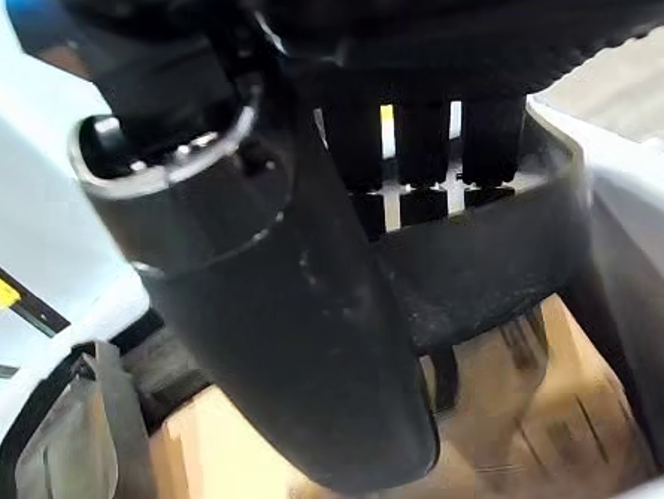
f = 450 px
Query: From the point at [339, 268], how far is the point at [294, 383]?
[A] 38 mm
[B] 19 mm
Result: [B]
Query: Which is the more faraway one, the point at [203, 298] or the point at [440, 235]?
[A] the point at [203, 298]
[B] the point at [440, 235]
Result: [B]
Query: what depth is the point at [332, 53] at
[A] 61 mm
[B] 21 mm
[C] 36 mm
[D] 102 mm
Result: [A]
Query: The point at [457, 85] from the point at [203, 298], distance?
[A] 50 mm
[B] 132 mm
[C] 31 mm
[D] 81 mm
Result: [A]
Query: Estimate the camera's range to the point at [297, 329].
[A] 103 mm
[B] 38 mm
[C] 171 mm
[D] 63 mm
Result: [D]
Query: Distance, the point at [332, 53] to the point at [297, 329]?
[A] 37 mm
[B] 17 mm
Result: [A]
